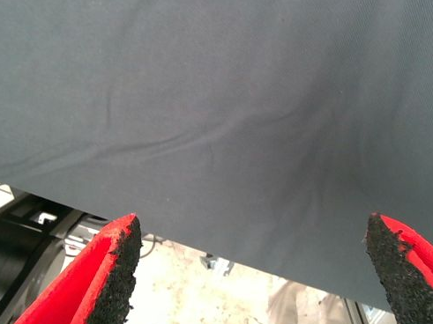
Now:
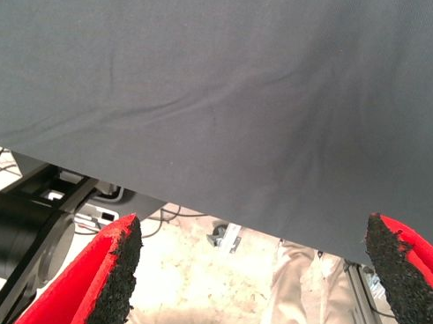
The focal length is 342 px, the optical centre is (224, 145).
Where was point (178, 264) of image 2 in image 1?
[170, 286]
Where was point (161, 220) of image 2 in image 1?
[154, 241]
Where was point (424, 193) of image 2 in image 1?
[424, 233]
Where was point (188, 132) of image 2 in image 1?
[185, 169]
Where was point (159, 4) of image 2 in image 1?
[158, 43]
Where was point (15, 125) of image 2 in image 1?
[7, 159]
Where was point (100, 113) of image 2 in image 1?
[95, 148]
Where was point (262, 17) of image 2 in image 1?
[262, 57]
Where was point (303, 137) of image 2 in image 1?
[302, 176]
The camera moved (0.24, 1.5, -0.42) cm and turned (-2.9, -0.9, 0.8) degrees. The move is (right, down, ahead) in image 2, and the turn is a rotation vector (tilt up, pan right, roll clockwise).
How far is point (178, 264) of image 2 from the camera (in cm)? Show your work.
Same point in image 1: (170, 286)
Lens distortion: small
With the camera's turn undone = (170, 286) rotated by (2.9, 0.9, -0.8) degrees = (178, 267)
Parallax in y = 267 − 264 = 3 px, too small to triangulate
Depth ≈ 170.1 cm
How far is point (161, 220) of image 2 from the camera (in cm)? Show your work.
Same point in image 1: (154, 241)
Lens distortion: small
With the camera's turn undone = (154, 241) rotated by (2.9, 0.9, -0.8) degrees = (162, 223)
Parallax in y = 223 − 220 = 3 px, too small to triangulate
Depth ≈ 156.5 cm
